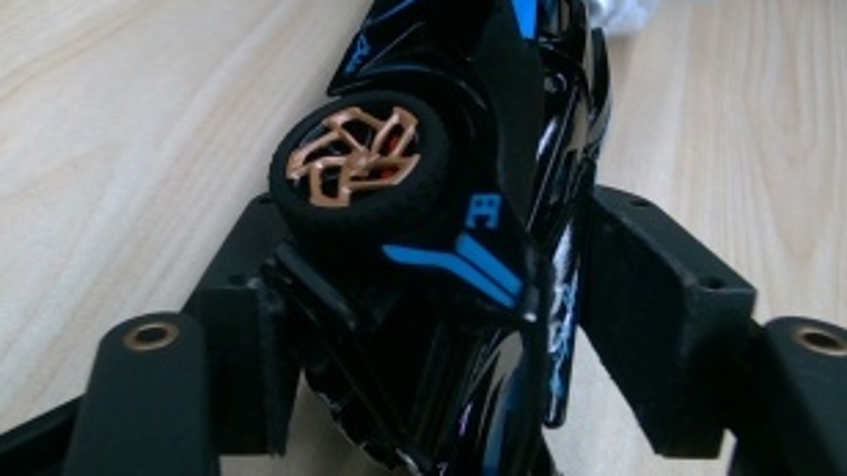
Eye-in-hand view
Estimate the black tyre at x=361, y=155's real width, not how big it looks in the image. Use inches. Just the number.
1.0
From the black tyre at x=361, y=155, how far is the black toy car at x=430, y=174 (inches)? Just the number.
0.4
